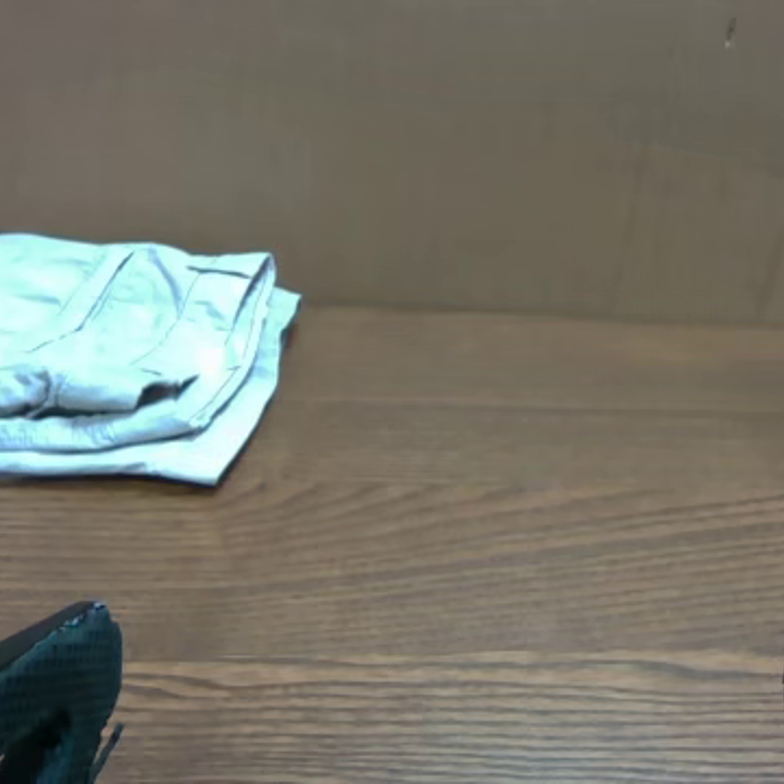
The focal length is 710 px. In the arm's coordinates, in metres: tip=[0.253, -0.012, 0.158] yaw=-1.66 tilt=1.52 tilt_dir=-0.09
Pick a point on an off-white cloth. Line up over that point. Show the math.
Off-white cloth: at (53, 356)
Where the gripper would land: below the picture
Offset right in the picture ≈ -0.227 m
Offset up in the picture ≈ 0.306 m
Picture right, in the arm's axes = (cos(yaw), sin(yaw)) = (cos(-1.66), sin(-1.66)) = (-0.089, -0.996)
Picture up, in the arm's axes = (-sin(yaw), cos(yaw)) = (0.996, -0.089)
Move = offset right * picture right + offset up * picture up = -0.227 * (-0.089, -0.996) + 0.306 * (0.996, -0.089) = (0.325, 0.199) m
New position = tip + move = (0.253, -0.012) + (0.325, 0.199) = (0.578, 0.187) m
Length of the move = sqrt(0.325^2 + 0.199^2) = 0.381 m
Lined up before the move (within 0.02 m)? 0.381 >= 0.02, so no
